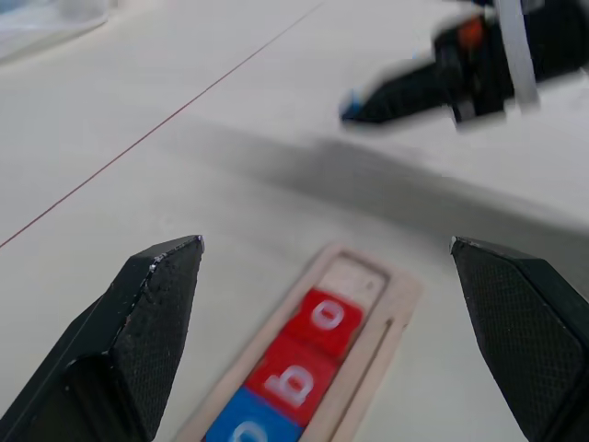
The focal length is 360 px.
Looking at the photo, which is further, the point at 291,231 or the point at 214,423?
the point at 291,231

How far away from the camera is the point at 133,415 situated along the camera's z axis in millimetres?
63

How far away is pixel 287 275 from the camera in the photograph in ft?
0.675

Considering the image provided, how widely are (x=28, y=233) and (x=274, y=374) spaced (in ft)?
0.541

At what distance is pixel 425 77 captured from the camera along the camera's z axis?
0.660 ft

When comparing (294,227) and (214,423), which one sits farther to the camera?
(294,227)

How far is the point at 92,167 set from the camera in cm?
24.4

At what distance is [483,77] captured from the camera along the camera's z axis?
18.5cm

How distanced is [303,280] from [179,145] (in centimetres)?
14.4

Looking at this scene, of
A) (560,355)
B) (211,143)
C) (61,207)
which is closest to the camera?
(560,355)

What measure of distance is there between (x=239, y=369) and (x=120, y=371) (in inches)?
4.53

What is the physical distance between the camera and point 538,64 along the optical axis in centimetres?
17.2

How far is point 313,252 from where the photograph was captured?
0.218 metres

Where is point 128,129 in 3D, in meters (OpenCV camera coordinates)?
(-0.126, -0.070, 0.274)

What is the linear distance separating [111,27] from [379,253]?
39.0 cm

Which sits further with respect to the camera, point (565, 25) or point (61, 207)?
point (61, 207)

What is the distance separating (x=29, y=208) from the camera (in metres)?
0.217

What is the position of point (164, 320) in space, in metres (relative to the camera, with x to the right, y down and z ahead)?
(-0.027, 0.020, 0.074)

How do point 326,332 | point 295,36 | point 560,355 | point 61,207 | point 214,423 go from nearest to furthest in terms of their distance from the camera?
point 560,355, point 214,423, point 326,332, point 61,207, point 295,36

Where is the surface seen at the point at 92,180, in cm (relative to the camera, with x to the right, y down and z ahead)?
(-13.4, -2.8, 23.9)

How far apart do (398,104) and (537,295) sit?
176 millimetres

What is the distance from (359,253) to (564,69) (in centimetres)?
13.6

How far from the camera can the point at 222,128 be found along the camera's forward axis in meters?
0.287
